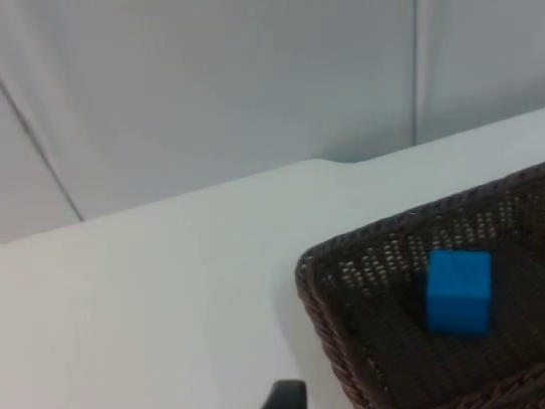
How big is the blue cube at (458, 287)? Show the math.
Physical size ~ 6.9 cm
Opposite edges: (457, 332), (460, 251)
Apparent size = sqrt((460 - 457)**2 + (332 - 251)**2) = 81 px
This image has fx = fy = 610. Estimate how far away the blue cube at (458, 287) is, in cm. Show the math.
Distance = focal length * physical size / apparent size = 610 * 6.9 / 81 = 52.0 cm
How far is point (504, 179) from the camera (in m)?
0.57
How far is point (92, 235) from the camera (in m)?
0.67
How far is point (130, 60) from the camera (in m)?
0.57
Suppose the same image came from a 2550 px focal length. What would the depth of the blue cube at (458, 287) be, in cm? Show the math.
Distance = focal length * physical size / apparent size = 2550 * 6.9 / 81 = 217.2 cm
